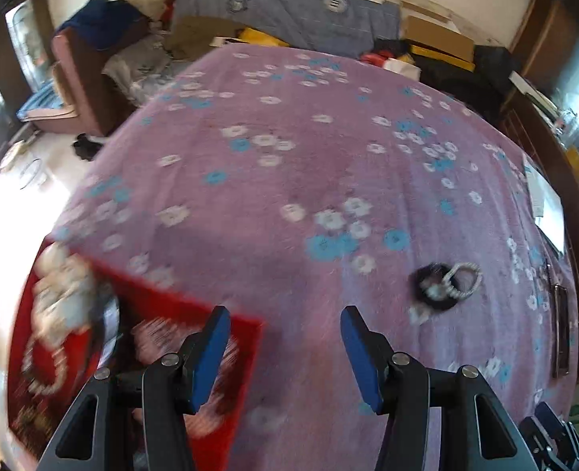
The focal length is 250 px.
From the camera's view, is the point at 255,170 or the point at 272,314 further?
the point at 255,170

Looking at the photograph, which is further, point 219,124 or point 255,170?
point 219,124

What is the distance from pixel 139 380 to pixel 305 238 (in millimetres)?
177

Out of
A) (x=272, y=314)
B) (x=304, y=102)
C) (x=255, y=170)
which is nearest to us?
(x=272, y=314)

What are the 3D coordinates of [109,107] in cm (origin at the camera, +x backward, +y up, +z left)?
(-115.2, 88.0, 119.9)

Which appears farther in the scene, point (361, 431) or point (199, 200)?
point (199, 200)

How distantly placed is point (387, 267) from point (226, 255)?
0.478 feet

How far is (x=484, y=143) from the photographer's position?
348mm

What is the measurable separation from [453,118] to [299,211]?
406mm

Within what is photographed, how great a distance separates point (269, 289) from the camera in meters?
0.196

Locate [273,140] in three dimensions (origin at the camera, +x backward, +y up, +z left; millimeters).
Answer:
(-274, 111, 19)

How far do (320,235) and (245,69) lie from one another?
34.3cm

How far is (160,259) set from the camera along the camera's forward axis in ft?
0.647

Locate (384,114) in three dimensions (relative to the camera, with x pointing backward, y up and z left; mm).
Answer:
(-329, 189, -147)

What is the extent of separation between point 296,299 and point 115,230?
192mm

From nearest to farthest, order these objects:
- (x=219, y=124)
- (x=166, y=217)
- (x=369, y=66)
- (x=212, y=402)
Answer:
(x=212, y=402)
(x=166, y=217)
(x=219, y=124)
(x=369, y=66)

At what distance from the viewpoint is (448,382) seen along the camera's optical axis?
6.1 cm

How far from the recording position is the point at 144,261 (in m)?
0.195

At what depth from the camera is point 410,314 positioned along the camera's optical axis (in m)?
0.195

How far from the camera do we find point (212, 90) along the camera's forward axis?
12.59 inches

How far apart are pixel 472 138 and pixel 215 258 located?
48.2 cm

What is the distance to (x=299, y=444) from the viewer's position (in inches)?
5.46

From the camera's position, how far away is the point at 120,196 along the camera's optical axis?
8.69 inches
